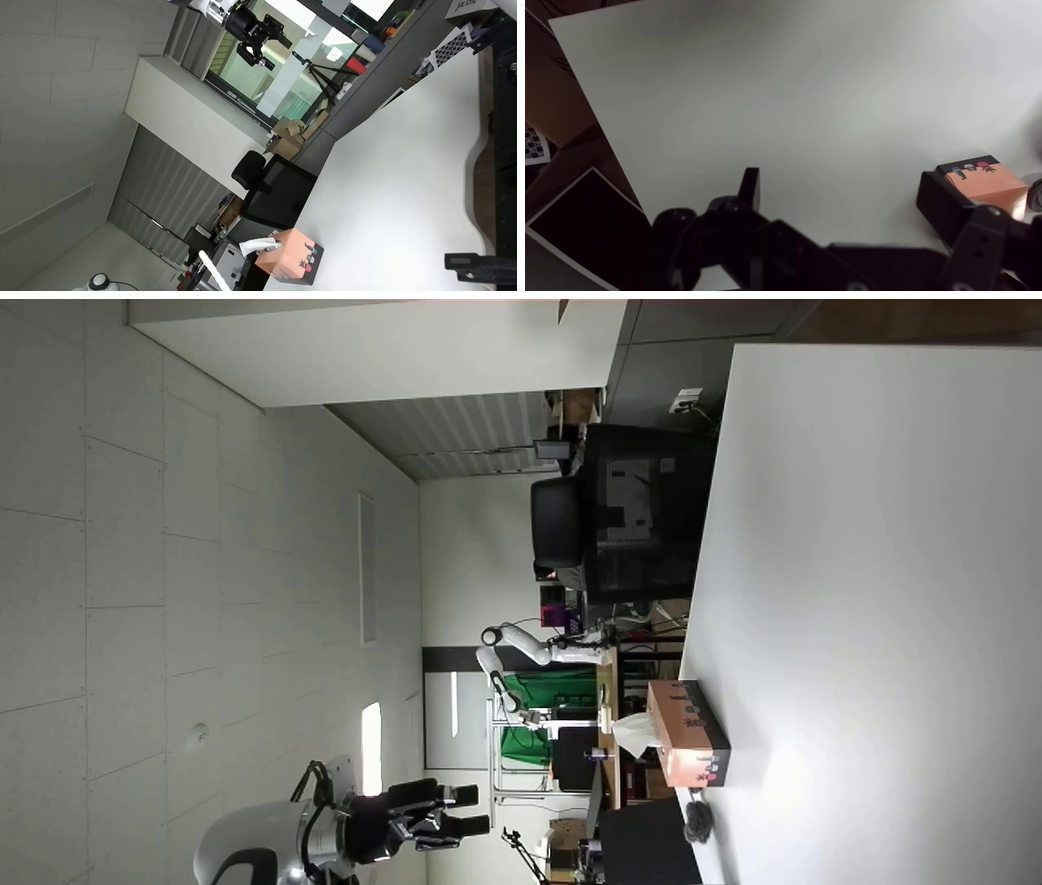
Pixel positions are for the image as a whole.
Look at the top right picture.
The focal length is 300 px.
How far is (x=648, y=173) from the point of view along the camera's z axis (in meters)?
0.71

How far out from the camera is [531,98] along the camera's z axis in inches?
39.12

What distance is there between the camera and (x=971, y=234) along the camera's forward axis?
0.09 metres

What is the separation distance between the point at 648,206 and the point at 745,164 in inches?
11.50

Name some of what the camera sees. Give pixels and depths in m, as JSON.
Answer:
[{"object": "box", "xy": [985, 181], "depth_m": 0.592}]

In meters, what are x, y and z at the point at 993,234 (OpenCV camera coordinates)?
(0.066, 0.028, 0.093)

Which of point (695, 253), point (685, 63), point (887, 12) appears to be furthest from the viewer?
point (685, 63)

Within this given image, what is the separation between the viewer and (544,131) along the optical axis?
3.180 ft

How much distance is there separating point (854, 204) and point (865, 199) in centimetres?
3.0

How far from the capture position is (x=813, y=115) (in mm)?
631

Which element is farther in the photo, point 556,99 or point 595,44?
point 556,99

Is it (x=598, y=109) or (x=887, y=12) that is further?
(x=598, y=109)

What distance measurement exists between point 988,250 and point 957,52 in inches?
23.21

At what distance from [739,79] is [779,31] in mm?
121

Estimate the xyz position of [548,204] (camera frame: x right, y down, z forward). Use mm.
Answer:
(-975, 238, 1227)

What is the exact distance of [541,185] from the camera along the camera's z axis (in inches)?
45.89

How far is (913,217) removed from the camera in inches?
29.78

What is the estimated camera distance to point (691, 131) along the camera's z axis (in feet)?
2.15
